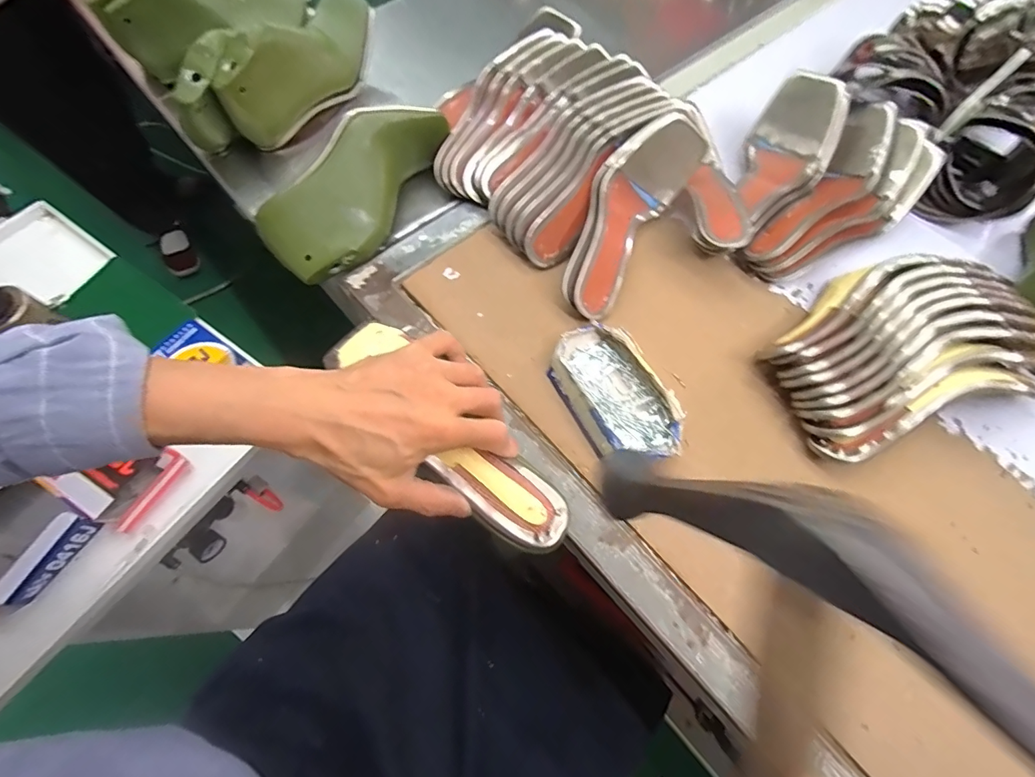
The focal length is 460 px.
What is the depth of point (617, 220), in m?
0.430
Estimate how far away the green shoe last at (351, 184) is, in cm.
47.4
